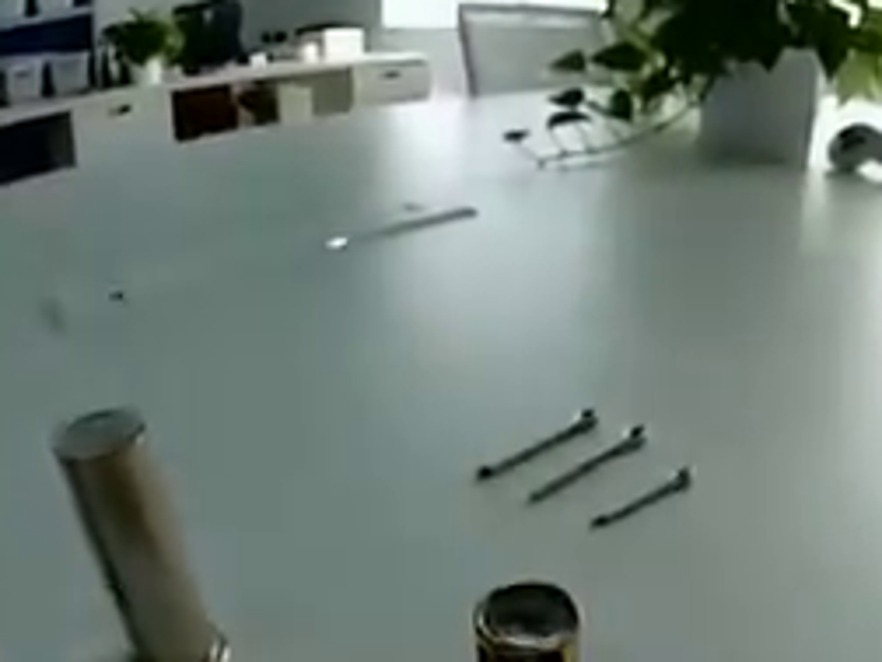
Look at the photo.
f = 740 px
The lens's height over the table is 135 mm.
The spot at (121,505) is 54 mm above the table.
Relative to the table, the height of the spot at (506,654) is 63 mm.
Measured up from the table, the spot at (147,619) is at 25 mm.
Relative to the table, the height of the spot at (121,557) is 42 mm.
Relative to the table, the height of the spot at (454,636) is 0 mm.
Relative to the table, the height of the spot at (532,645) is 64 mm.
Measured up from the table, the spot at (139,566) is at 39 mm.
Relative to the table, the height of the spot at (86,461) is 65 mm.
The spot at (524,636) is 64 mm above the table.
